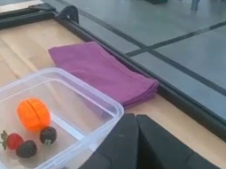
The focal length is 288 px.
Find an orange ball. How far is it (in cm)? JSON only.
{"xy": [33, 112], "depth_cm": 40.9}
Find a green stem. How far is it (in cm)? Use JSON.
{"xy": [3, 140], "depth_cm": 39.7}
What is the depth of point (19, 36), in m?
0.73
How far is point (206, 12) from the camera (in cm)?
334.5
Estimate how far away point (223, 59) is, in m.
2.42
